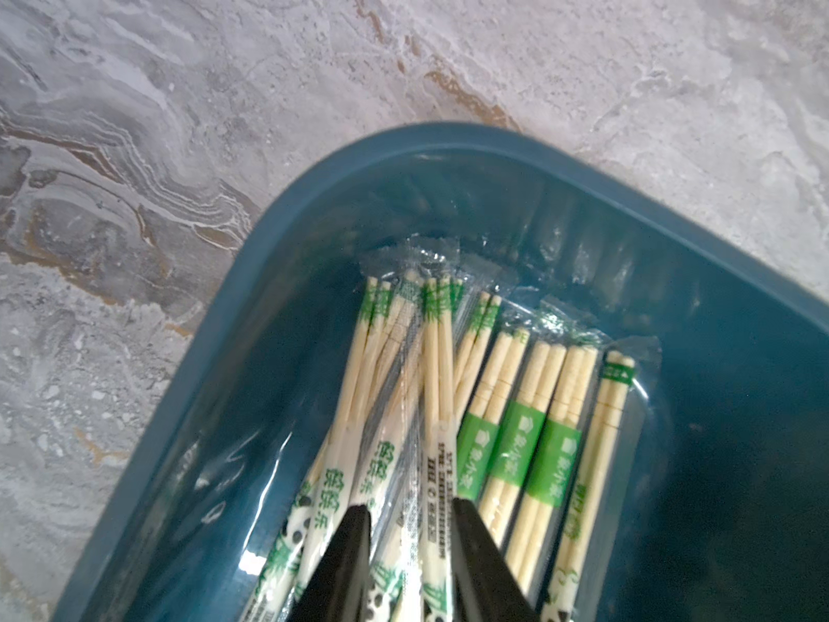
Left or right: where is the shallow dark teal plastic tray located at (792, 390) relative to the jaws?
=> Going by the photo, right.
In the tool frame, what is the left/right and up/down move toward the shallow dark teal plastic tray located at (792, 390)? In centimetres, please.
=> Shift 10.1 cm right and 3.1 cm up.
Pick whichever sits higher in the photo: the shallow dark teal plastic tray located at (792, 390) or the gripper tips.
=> In the photo, the shallow dark teal plastic tray located at (792, 390) appears higher than the gripper tips.
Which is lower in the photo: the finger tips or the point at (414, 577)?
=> The point at (414, 577) is lower in the photo.
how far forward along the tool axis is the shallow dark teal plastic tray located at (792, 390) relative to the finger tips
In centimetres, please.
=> Something like 1.1 cm.
